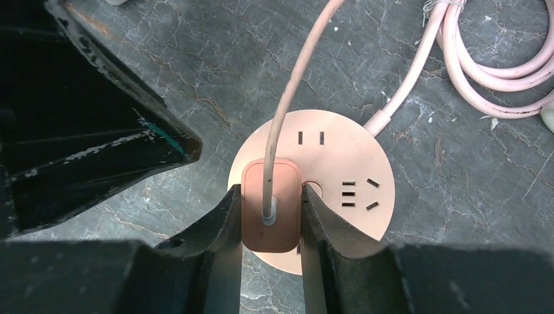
Question: Depth reading at the surface at (498, 35)? Give it in metres. Round it. Use a full sentence.
Answer: The estimated depth of the surface at (498, 35) from the camera is 0.19 m.

Question: How far is the surface at (219, 191) away from the surface at (432, 31)? Give it in metres. Round it. Use a full sentence.
Answer: A string stretched from the surface at (219, 191) to the surface at (432, 31) would measure 0.18 m.

Question: Estimate the distance between the camera and the surface at (371, 188). Give it in metres. Round it. Use a full sentence.
Answer: The distance from the camera to the surface at (371, 188) is 0.17 m.

Question: What depth does the camera see the surface at (219, 191) at? Give it in metres. Round it. Use a full sentence.
Answer: In this image, the depth of the surface at (219, 191) is roughly 0.20 m.

Question: Let me know the depth of the surface at (432, 31). Give it in metres. Round it. Use a full sentence.
Answer: The estimated depth of the surface at (432, 31) from the camera is 0.18 m.

